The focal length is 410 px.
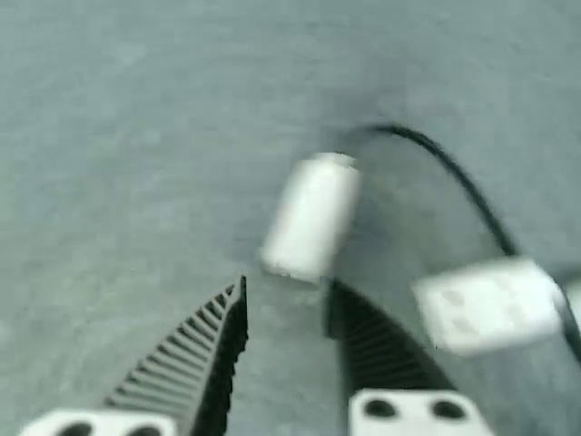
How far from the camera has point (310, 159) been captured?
199mm

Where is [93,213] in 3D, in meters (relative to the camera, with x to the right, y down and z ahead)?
(-0.091, -0.002, 0.191)

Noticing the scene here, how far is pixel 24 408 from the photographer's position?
0.566 feet

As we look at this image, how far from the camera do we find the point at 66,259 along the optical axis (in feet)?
0.61

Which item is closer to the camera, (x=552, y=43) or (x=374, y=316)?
(x=374, y=316)

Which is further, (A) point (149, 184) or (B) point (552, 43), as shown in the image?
(B) point (552, 43)

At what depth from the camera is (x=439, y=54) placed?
0.701 feet

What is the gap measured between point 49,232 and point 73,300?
0.109 ft

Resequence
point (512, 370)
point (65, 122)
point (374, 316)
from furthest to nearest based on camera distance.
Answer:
point (65, 122), point (512, 370), point (374, 316)

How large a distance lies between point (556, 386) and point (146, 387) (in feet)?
0.59

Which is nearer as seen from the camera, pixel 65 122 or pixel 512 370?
pixel 512 370

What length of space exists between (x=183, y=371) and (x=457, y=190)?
158mm

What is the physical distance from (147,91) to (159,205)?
5.9cm

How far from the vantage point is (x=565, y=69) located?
214 mm

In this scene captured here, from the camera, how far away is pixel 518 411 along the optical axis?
176 mm

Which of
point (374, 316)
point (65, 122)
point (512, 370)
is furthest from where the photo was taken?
point (65, 122)

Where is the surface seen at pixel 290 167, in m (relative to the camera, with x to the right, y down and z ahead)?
(0.000, -0.024, 0.198)

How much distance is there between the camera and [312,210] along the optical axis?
0.564 ft

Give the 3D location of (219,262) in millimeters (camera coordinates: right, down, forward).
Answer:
(-33, 20, 187)

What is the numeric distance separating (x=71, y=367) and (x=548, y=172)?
0.24 m

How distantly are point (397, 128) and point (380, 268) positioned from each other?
2.76 inches

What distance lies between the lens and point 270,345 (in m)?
0.18

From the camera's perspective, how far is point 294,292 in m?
0.18
